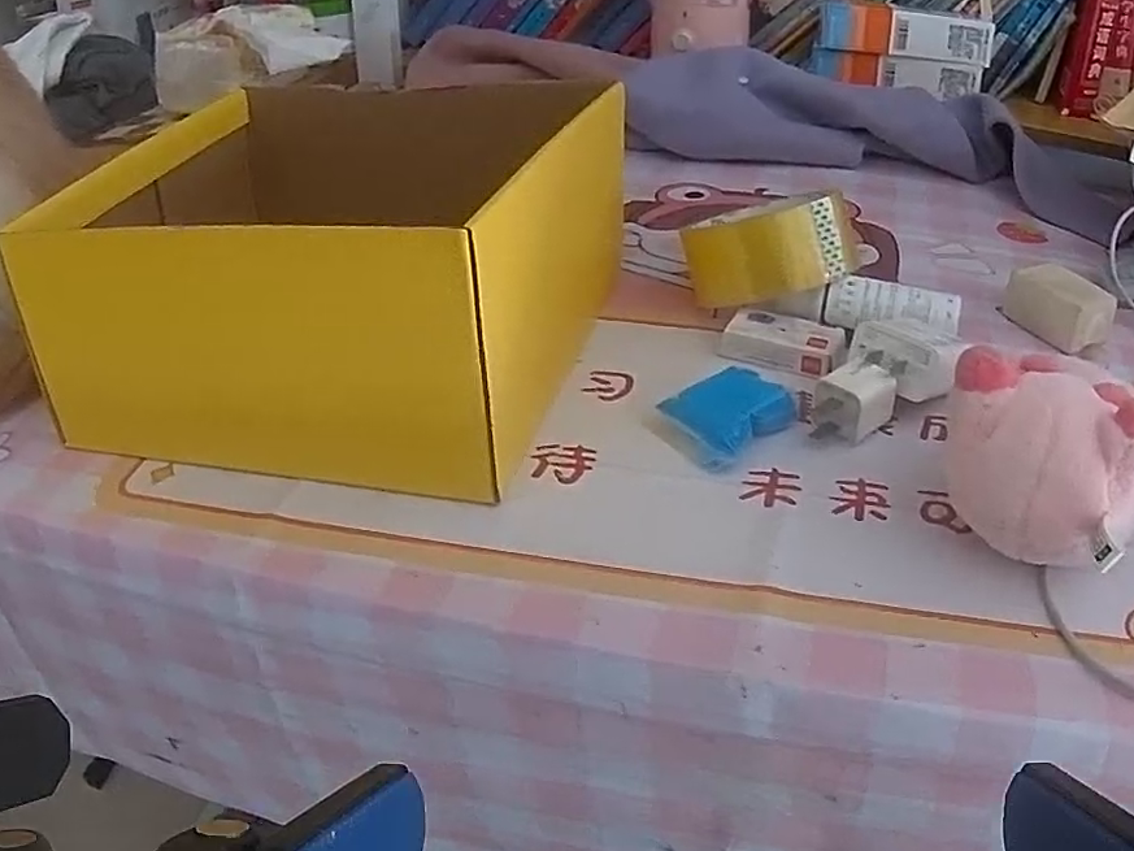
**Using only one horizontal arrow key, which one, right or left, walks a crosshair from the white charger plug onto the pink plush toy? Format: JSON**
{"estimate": "right"}

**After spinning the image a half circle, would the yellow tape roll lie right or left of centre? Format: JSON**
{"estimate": "left"}

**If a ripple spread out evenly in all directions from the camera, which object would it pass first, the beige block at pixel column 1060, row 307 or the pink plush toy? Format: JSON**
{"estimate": "the pink plush toy"}

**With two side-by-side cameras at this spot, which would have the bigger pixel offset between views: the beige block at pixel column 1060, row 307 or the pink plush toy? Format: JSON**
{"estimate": "the pink plush toy"}

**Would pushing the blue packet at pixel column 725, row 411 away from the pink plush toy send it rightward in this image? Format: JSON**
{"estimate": "no"}

